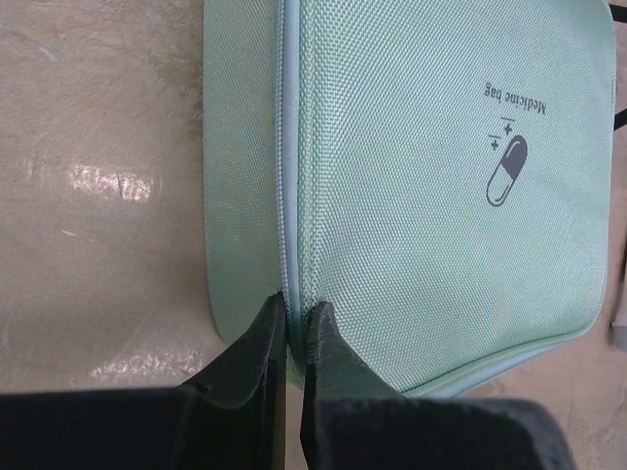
For the spot at 390,226 versus the spot at 264,393, closer to the camera is the spot at 264,393.
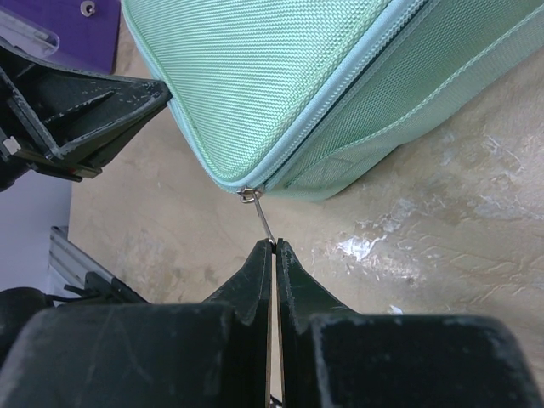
For the spot at 217,218 versus the spot at 368,138, closer to the camera is the spot at 368,138.
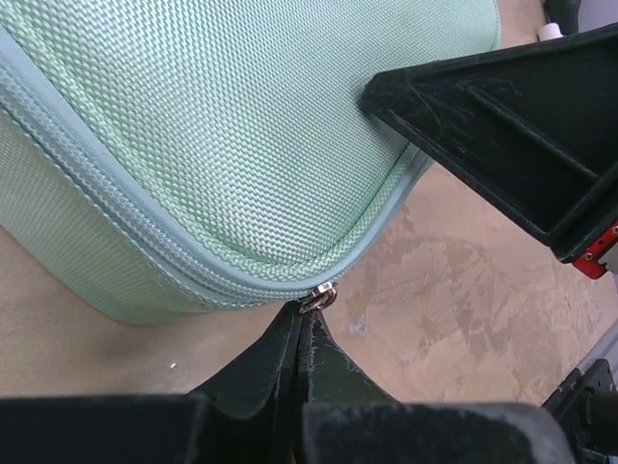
For the spot at 551,266 versus the spot at 537,66, closer to the camera is the spot at 537,66.
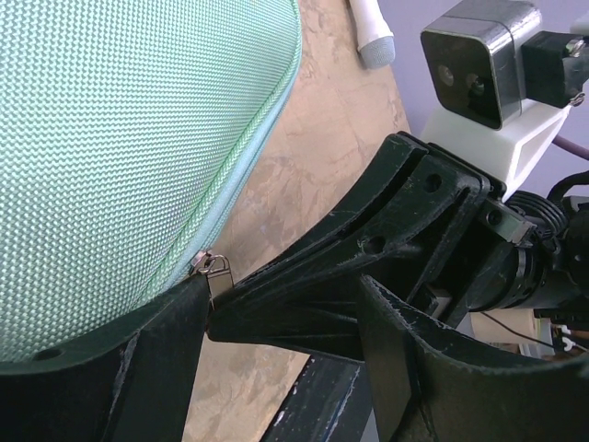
For the spot at 518,19 versus the spot at 100,178, closer to the camera is the spot at 100,178.
